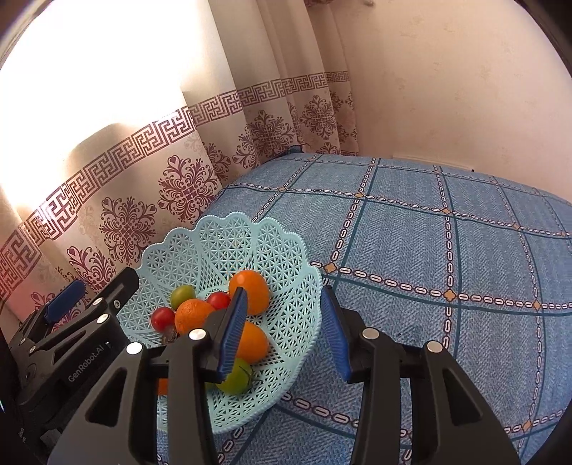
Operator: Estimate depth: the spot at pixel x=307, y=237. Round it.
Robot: I'd say 26 cm.
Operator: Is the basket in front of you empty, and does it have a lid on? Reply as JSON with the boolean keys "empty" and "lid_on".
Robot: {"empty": false, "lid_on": false}
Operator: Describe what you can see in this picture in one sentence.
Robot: Black gripper fingers reach toward a pale mint-coloured basket holding round orange, red and green fruit-like items, on a blue patterned cloth beside a patterned curtain.
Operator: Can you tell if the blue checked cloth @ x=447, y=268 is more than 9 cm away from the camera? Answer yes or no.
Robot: yes
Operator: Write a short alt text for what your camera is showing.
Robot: Black robotic grippers near a pale basket of colourful round produce on a blue patterned cloth.
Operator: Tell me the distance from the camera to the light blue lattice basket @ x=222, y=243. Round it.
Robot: 24 cm.
